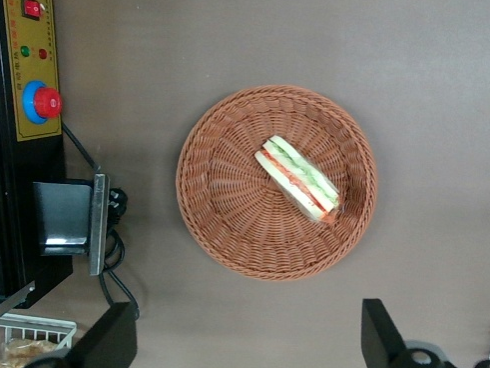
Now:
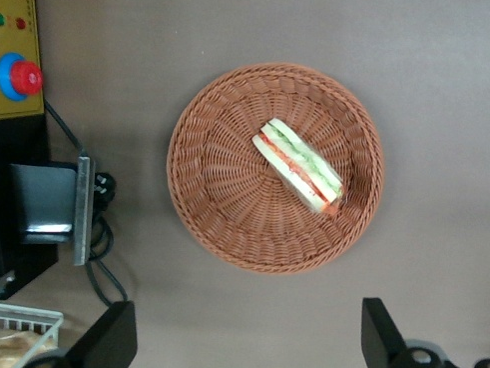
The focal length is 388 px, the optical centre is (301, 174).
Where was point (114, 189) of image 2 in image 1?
[125, 204]
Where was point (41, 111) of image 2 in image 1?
[59, 132]
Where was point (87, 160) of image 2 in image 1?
[102, 177]
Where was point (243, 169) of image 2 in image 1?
[246, 183]
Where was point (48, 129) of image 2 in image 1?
[65, 149]
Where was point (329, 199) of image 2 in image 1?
[327, 209]
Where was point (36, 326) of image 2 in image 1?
[51, 335]
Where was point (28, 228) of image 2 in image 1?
[47, 241]
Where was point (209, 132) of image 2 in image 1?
[214, 149]
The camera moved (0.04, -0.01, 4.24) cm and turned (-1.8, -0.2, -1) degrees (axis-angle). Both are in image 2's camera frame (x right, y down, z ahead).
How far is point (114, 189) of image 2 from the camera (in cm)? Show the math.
Match in image 1: (125, 204)
Lens distortion: small
Without the rotation = (125, 204) rotated by (1.8, 0.2, 1) degrees = (127, 189)
Disparity in x = 127 - 114 = 13 px
Pixels from centre = 127 - 301 = -174 px
Depth = (focal length * move right - pixels from centre * move ahead) / disparity = (388 * 0.04 - (-174) * 4.24) / 13 = (15.52 - (-737.76)) / 13 = 753.28 / 13 = 57.9 cm
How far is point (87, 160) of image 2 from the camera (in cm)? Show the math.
Match in image 1: (102, 177)
Lens distortion: small
Without the rotation = (102, 177) rotated by (1.8, 0.2, 1) degrees = (104, 161)
Disparity in x = 104 - 87 = 17 px
Pixels from centre = 104 - 301 = -197 px
Depth = (focal length * move right - pixels from centre * move ahead) / disparity = (388 * 0.04 - (-197) * 4.24) / 17 = (15.52 - (-835.28)) / 17 = 850.8 / 17 = 50.0 cm
